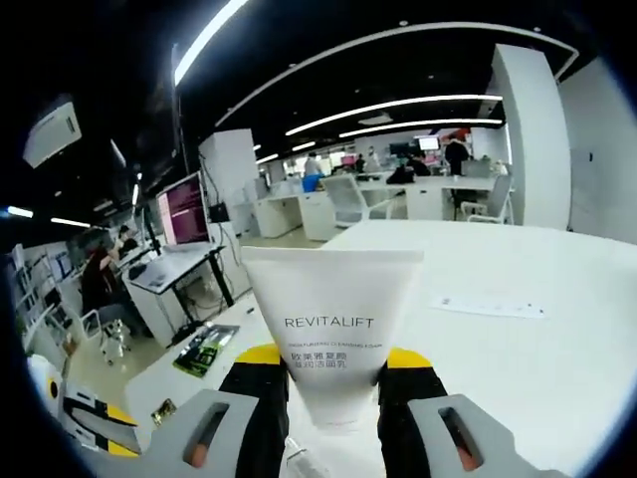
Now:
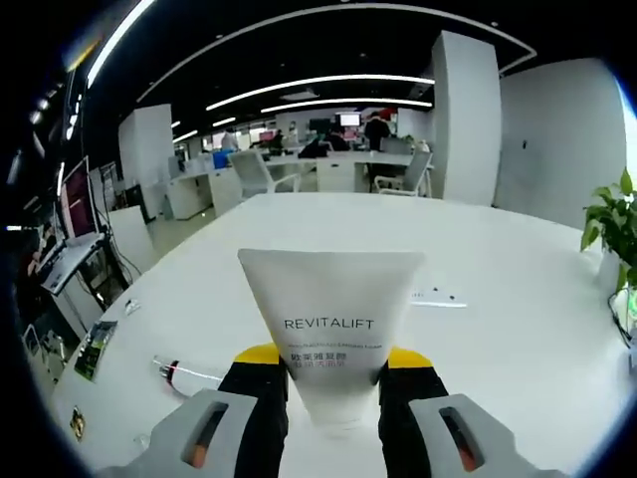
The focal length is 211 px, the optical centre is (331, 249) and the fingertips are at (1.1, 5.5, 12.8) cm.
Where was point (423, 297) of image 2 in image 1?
[500, 312]
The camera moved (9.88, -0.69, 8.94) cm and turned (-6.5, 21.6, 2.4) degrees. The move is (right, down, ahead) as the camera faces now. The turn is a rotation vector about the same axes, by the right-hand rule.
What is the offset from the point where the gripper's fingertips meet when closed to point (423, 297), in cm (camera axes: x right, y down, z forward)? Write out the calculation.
Same point in image 1: (500, 312)
Lens distortion: too large to triangulate
Estimated depth ≈ 32.0 cm
Right of the camera ≈ 15.1 cm
Down from the camera ≈ 7.8 cm
Offset = (right, down, depth) - fingertips = (15.1, 7.8, 32.0) - (1.1, 5.5, 12.8) = (14.0, 2.3, 19.2) cm
Is that point where the fingertips would close? no
